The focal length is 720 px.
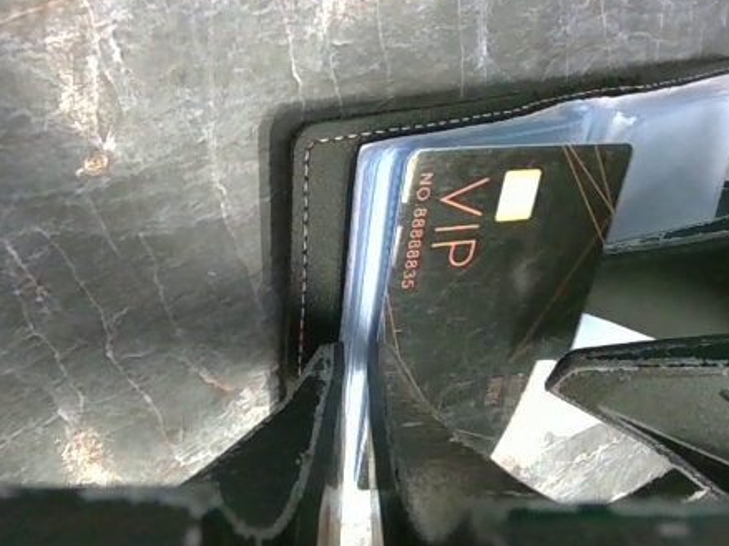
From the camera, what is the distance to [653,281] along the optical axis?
0.589 feet

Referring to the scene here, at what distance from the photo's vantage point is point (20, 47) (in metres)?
0.095

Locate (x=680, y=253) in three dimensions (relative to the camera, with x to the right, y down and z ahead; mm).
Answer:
(76, -5, 173)

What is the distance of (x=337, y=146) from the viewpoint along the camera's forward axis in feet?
0.418

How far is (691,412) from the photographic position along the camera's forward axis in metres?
0.157

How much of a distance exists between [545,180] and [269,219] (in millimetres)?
57

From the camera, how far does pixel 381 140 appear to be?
0.431 feet

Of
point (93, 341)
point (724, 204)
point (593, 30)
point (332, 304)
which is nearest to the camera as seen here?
point (93, 341)

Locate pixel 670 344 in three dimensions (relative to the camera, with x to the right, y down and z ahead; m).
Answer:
(0.065, 0.015, 0.152)

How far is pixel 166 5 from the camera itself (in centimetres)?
10.5

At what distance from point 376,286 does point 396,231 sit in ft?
0.040

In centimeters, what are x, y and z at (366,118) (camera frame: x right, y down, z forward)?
(0.0, -2.8, 13.1)

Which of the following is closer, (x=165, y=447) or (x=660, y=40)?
(x=165, y=447)

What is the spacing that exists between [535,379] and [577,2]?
0.298 ft

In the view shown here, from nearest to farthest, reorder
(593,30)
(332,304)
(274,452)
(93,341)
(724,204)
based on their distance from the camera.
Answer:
(274,452) < (93,341) < (332,304) < (593,30) < (724,204)

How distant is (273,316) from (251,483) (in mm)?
65

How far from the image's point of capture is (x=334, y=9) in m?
0.122

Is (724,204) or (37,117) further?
(724,204)

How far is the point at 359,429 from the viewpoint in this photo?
0.139 metres

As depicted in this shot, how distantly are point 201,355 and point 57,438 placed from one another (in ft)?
0.093

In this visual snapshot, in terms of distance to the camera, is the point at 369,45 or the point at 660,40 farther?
the point at 660,40

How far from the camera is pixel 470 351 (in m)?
0.163

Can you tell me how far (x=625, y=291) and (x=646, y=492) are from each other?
176mm
